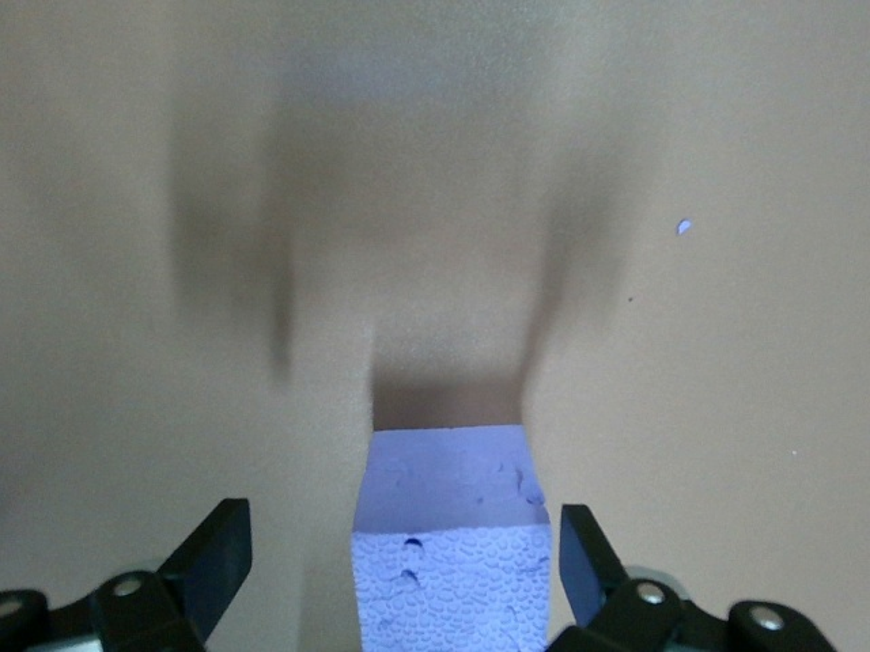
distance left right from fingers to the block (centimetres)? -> That's 1.4 cm to the right.
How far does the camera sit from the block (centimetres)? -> It's about 14.4 cm away.
